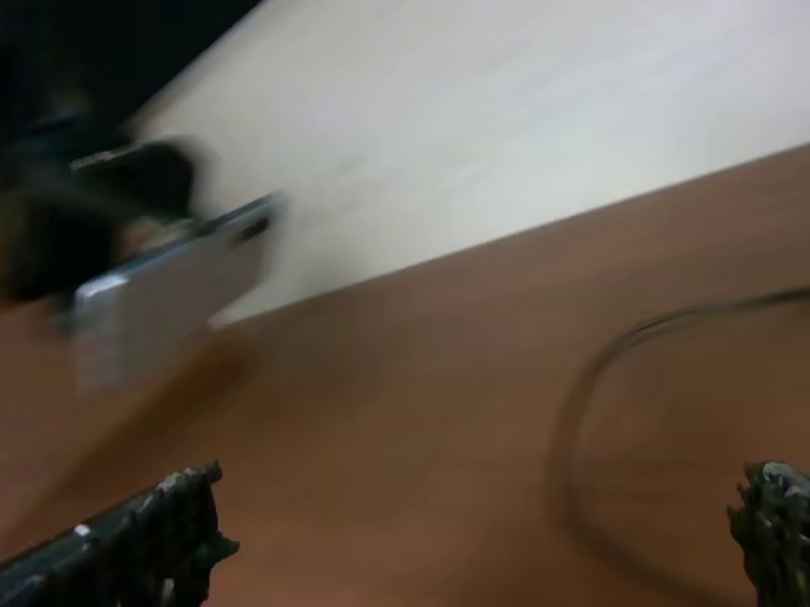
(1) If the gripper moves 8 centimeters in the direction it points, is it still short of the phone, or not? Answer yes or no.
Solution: yes
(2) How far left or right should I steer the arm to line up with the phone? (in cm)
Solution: left 17.7 centimeters
